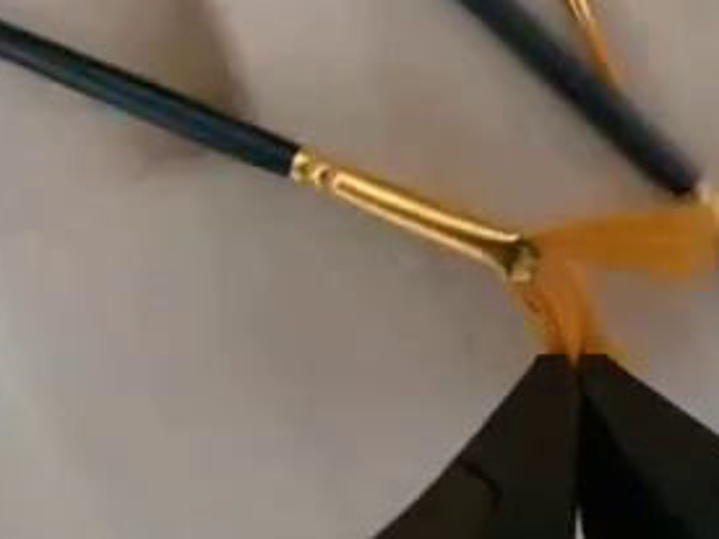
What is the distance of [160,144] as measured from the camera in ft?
0.417

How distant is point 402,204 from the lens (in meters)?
0.119

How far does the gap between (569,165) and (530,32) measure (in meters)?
0.019

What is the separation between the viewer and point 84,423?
0.142 metres

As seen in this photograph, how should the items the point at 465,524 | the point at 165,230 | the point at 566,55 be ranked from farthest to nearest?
the point at 165,230
the point at 566,55
the point at 465,524

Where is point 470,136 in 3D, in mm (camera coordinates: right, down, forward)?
(16, -18, 116)

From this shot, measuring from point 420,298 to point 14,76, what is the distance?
2.65 inches

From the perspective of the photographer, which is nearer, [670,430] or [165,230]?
[670,430]

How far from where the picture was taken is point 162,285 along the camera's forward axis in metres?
0.133

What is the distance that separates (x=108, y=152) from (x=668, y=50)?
0.081 meters

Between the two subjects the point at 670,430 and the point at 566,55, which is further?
the point at 566,55

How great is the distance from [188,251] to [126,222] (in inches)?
0.41

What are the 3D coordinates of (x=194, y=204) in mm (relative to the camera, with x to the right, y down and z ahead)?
(-24, -10, 128)

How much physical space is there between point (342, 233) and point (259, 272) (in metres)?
0.014

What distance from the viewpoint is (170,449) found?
140 mm

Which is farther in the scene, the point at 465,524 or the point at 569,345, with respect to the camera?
the point at 569,345

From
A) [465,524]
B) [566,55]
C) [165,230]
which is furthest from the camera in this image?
[165,230]

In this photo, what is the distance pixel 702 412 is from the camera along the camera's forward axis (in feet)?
0.383

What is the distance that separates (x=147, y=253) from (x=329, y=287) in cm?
2.8

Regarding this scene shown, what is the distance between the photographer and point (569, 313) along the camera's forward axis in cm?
11.6

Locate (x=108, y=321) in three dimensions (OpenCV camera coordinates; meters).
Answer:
(-0.038, 0.008, 0.136)

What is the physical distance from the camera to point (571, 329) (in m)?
0.117

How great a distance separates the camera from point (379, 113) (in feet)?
0.387
